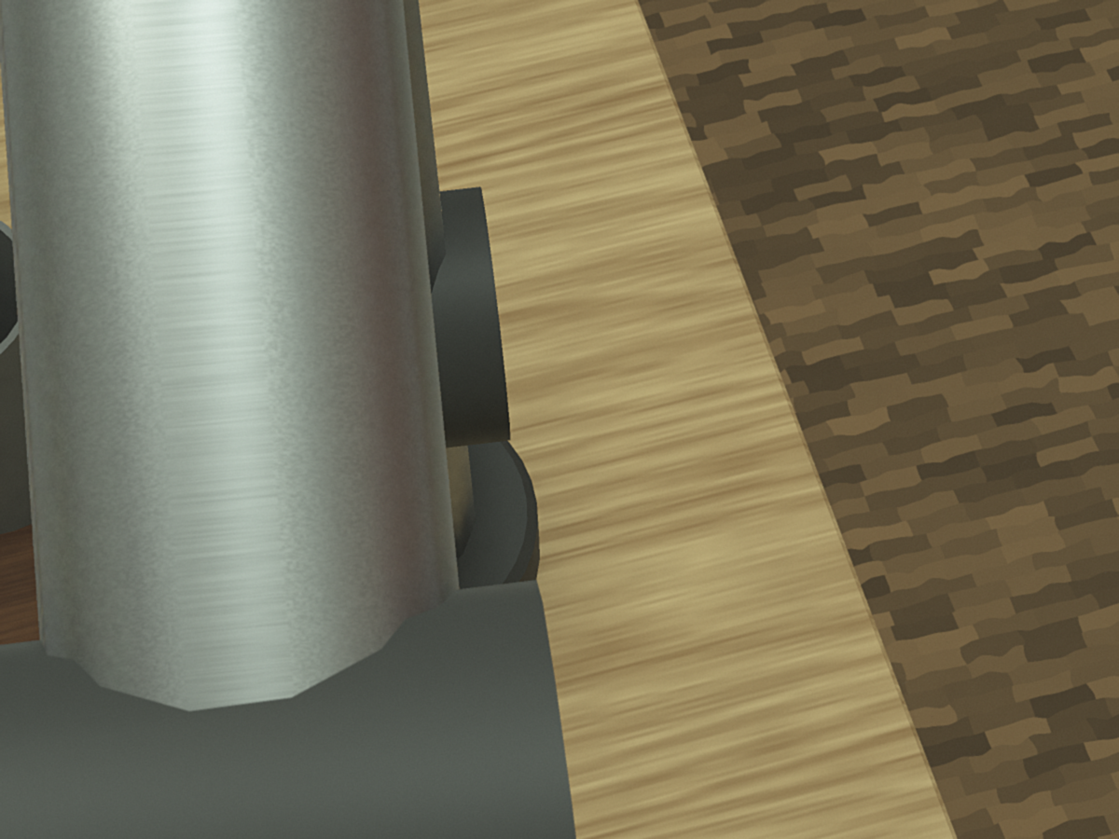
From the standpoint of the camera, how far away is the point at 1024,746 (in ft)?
6.039

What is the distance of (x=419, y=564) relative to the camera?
0.388 meters

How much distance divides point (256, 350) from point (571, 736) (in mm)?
593

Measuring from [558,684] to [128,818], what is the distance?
612 millimetres

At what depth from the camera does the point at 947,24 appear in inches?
86.48

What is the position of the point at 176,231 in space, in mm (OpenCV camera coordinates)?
(-58, -29, 380)

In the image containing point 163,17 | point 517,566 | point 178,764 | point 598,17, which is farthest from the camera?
point 598,17

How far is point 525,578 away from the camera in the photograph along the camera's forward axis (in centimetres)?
95.9

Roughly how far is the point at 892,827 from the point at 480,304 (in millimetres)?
271

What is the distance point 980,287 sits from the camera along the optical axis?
205.2 centimetres

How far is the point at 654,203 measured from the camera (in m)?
1.082

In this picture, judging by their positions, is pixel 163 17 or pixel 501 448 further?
pixel 501 448

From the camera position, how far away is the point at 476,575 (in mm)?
949

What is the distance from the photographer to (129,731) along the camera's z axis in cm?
36.5

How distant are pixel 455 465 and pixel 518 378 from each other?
5.59 inches

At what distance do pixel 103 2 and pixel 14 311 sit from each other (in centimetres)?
63.1

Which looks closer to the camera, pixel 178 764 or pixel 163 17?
pixel 178 764

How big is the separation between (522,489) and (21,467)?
7.70 inches

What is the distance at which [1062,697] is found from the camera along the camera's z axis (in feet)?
6.103

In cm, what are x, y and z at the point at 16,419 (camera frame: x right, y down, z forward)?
(-20.6, 0.0, 94.8)

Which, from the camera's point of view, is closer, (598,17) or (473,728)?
(473,728)

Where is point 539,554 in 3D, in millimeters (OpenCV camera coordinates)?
(-8, 53, 984)

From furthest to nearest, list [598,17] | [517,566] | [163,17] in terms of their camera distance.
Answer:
[598,17] → [517,566] → [163,17]
